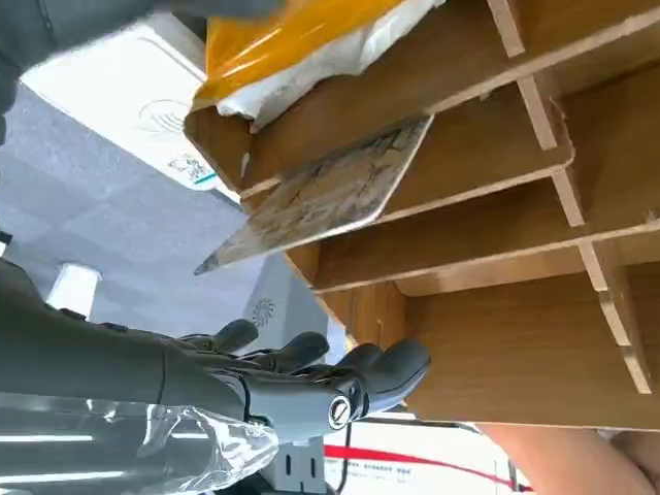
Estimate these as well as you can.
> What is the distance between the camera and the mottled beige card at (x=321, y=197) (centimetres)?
11.0 cm.
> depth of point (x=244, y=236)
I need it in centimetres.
11.4 cm.
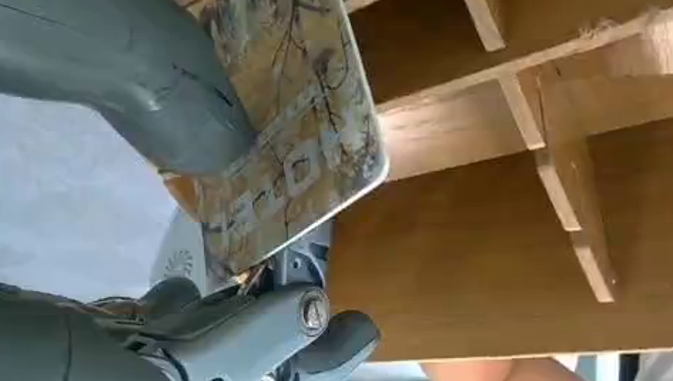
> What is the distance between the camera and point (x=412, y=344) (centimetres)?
21.5 cm.
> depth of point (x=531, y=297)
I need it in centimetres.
20.0 cm.
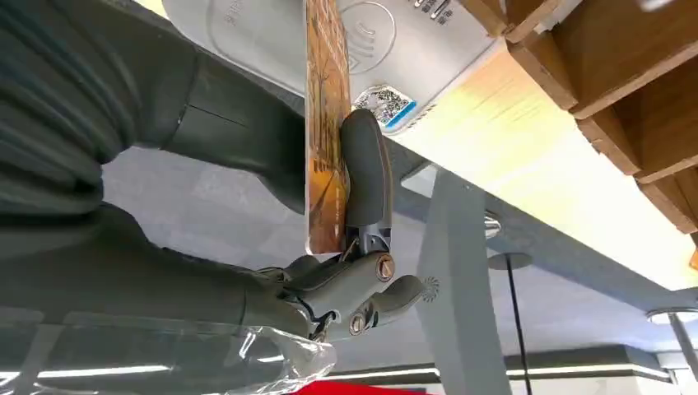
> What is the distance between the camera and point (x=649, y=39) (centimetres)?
7.8 cm.
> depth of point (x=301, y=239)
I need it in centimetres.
223.3 cm.
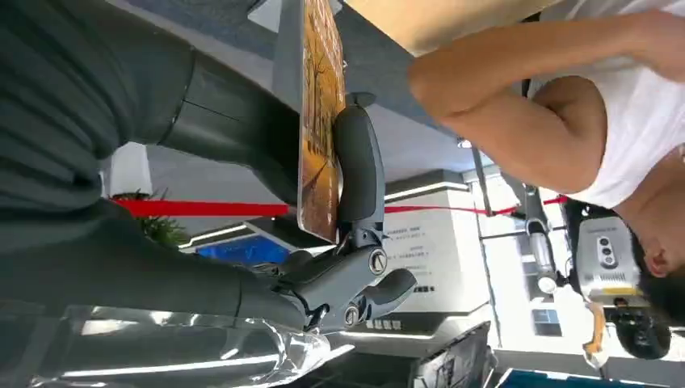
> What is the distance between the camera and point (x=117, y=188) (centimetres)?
253.9 cm.
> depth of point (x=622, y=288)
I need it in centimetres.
146.4 cm.
